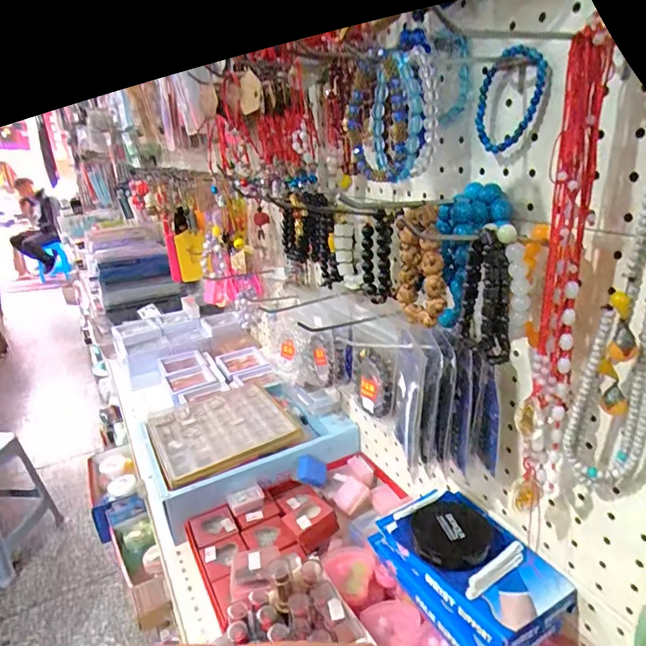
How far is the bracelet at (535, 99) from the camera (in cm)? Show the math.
Endpoints: (529, 46), (488, 153)
Real span: about 8.3 cm
Span in pixels = sqrt((529 - 488)^2 + (153 - 46)^2) = 115 px
Focal length: about 480 px
Depth = focal length * real span / span in pixels = 480 * 8.3 / 115 = 34.6 cm
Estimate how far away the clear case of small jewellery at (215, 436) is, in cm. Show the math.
Endpoints: (157, 462), (289, 414)
Real span: about 21.2 cm
Span in pixels = sqrt((289 - 157)^2 + (462 - 414)^2) = 140 px
Depth = focal length * real span / span in pixels = 480 * 21.2 / 140 = 72.7 cm
